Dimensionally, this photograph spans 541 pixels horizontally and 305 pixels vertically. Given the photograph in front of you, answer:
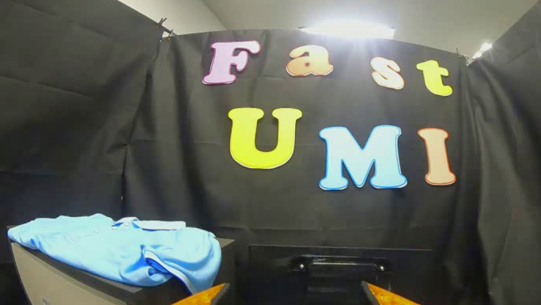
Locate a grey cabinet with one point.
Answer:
(66, 302)

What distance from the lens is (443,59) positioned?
1.150 metres

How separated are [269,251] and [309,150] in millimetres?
675

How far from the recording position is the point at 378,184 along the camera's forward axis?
36.90 inches

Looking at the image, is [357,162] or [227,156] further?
[227,156]

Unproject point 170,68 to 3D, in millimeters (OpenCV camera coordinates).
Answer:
(-545, -529, 1262)

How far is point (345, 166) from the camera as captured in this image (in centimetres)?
98.9

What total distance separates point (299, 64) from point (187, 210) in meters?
0.945

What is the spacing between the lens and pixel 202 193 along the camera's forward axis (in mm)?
1084

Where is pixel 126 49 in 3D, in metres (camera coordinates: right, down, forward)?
(-0.751, -0.631, 1.088)

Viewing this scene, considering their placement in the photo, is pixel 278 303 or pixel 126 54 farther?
pixel 126 54

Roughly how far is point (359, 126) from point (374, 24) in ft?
7.263

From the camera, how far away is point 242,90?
1231 millimetres

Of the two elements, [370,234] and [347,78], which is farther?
[347,78]

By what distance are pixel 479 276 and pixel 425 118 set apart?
2.680 ft

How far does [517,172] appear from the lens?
0.663m

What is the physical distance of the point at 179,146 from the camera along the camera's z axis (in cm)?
113.4

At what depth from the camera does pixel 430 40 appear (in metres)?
2.296
